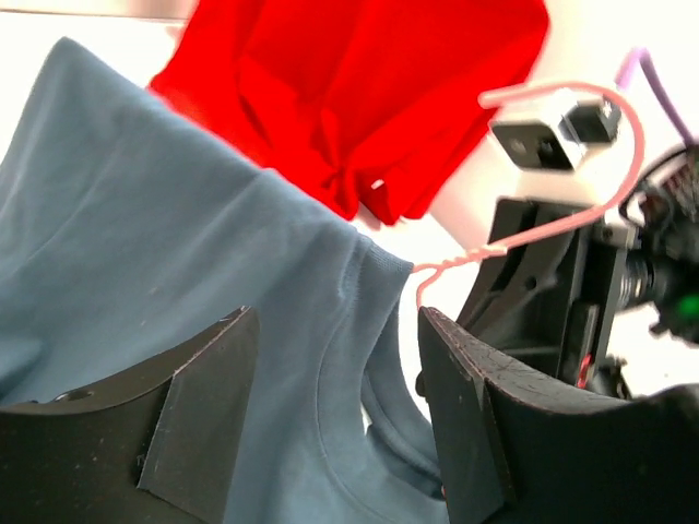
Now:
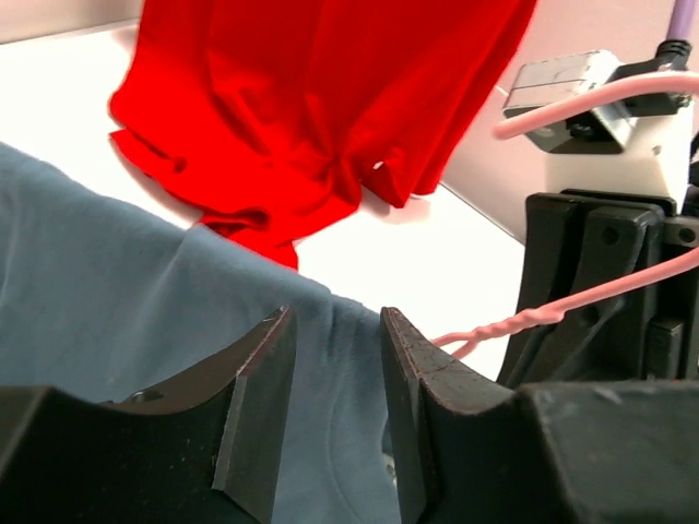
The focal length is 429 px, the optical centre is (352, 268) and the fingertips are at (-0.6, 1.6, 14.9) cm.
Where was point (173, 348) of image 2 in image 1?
[219, 264]
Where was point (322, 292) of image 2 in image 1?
[351, 230]
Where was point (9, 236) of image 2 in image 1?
[110, 150]
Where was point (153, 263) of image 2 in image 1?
[228, 190]
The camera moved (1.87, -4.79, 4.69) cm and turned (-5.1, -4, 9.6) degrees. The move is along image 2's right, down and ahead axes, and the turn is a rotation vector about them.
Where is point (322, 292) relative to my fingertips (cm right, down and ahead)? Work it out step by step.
Match in image 1: (351, 230)
Lens distortion: small
Corrected for the turn = (351, 230) rotated by (5.1, 4, -9.6) degrees = (371, 189)
Parallax in y = 189 - 292 = -103 px
Pixels from centre = 189 - 268 = -79 px
Depth = (focal length · move down - pixels from centre · move ahead) / parallax = (429 · (-4.79) - (-79) · 4.69) / (-103) = (-2054.91 - (-370.51)) / (-103) = -1684.4 / (-103) = 16.4 cm
Right of the camera = (x - centre x) · depth / focal length = (322 - 352) · 16.4 / 429 = -1.1 cm
Down from the camera = (y - centre y) · depth / focal length = (292 - 268) · 16.4 / 429 = 0.9 cm
Offset = (right, down, depth) - fingertips = (-1.1, 0.9, 16.4) - (-0.6, 1.6, 14.9) = (-0.5, -0.7, 1.5) cm
Between the fingers? maybe
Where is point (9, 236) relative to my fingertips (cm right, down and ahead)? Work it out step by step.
Match in image 1: (110, 150)
Lens distortion: small
Corrected for the turn = (110, 150) rotated by (5.1, 4, -9.6) degrees = (124, 153)
Parallax in x = 124 - 9 = 115 px
Pixels from centre = 124 - 352 = -228 px
Depth = (focal length · move right - pixels from centre · move ahead) / parallax = (429 · 1.87 - (-228) · 4.69) / 115 = (802.23 - (-1069.32)) / 115 = 1871.55 / 115 = 16.3 cm
Right of the camera ≈ -13.2 cm
Down from the camera ≈ -1.2 cm
Offset = (right, down, depth) - fingertips = (-13.2, -1.2, 16.3) - (-0.6, 1.6, 14.9) = (-12.6, -2.8, 1.4) cm
Between the fingers? no
